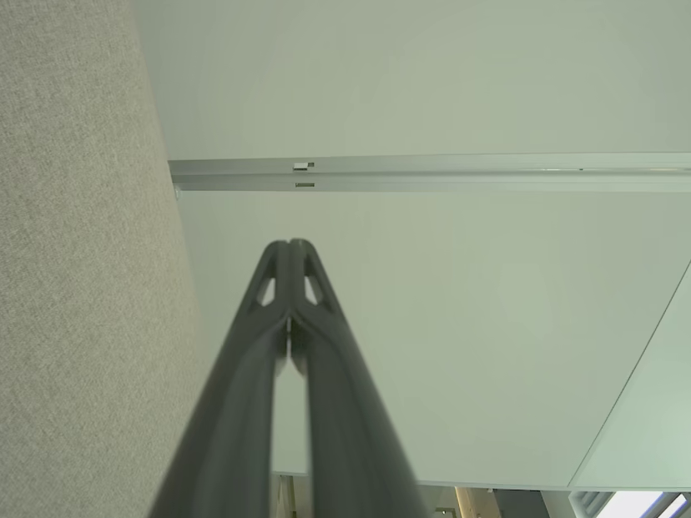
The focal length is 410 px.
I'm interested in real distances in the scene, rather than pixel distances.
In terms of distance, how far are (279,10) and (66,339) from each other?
47.7 cm

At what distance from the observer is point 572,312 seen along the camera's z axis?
2.642 ft

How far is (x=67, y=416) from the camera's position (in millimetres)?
217

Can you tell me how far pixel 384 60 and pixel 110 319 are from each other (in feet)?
1.549

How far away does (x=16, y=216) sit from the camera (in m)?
0.173

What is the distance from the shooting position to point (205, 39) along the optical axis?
0.523 m

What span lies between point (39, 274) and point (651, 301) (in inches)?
35.82

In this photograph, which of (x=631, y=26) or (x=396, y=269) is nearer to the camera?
(x=631, y=26)

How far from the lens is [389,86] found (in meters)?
0.569

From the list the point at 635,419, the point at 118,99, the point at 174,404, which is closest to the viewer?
the point at 118,99

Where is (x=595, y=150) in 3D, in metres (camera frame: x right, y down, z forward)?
(0.356, -0.157, 0.635)

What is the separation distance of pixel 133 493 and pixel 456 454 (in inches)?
35.39

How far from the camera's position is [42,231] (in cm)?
19.1

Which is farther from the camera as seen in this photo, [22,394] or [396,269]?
[396,269]

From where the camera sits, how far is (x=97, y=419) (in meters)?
0.249

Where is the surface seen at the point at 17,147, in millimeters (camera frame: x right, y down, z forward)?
(-159, -54, 171)

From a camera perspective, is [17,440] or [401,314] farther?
[401,314]

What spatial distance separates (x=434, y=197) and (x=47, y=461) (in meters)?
0.600

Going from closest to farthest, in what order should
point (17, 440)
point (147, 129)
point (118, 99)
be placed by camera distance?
point (17, 440)
point (118, 99)
point (147, 129)

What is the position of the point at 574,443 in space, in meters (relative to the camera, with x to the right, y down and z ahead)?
(0.506, 0.411, 1.016)

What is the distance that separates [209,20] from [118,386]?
476mm

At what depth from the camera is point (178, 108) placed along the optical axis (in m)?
0.583

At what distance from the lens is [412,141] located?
621mm
